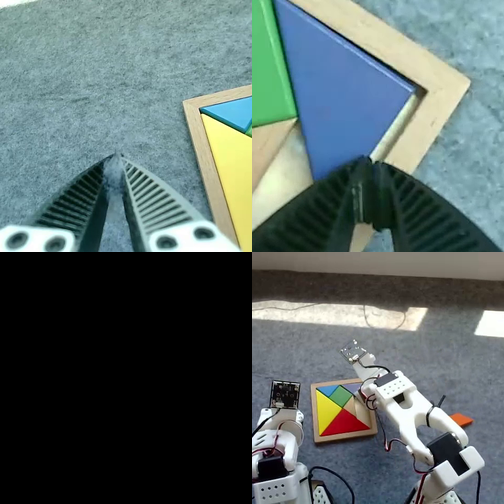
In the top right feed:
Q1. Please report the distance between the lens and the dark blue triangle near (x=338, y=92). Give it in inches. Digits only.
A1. 4.7

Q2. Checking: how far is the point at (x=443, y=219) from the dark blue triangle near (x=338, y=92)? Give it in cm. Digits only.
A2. 4.6

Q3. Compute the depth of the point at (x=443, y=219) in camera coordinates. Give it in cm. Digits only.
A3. 9.9

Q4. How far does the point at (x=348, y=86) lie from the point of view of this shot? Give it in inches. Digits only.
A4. 4.7

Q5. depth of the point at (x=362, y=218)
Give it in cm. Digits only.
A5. 11.6

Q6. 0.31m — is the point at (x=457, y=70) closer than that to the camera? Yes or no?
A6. yes

